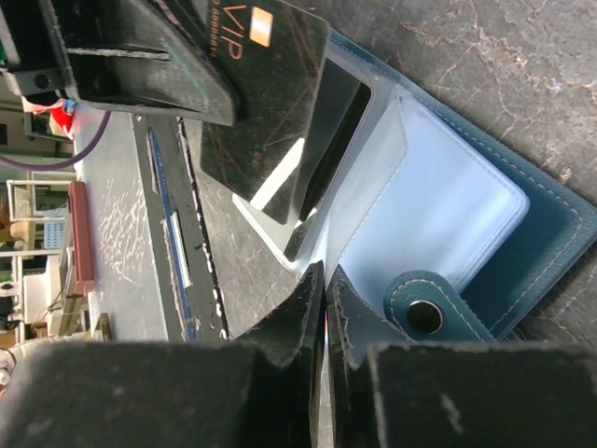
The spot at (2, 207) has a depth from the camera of 4805 mm.
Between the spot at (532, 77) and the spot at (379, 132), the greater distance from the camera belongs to the spot at (379, 132).
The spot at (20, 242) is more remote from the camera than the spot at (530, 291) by 4121 mm.
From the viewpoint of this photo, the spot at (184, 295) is 342 mm away.
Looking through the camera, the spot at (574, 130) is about 98 mm away.
